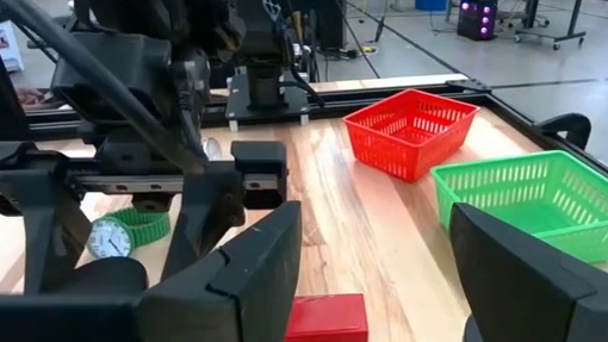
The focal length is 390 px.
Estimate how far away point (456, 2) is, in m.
5.265
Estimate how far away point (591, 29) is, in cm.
498.4
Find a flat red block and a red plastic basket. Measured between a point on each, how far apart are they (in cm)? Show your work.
Flat red block: at (324, 319), depth ≈ 27.2 cm
Red plastic basket: at (411, 129), depth ≈ 57.4 cm
Offset in the image plane ≈ 19.1 cm
Depth offset = 57.4 - 27.2 = 30.2 cm
Total distance = √(offset in the image plane² + depth offset²) = √(19.1² + 30.2²) = 35.7 cm
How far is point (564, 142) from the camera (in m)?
0.507
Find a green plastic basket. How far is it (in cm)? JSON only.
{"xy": [543, 204], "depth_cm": 40.8}
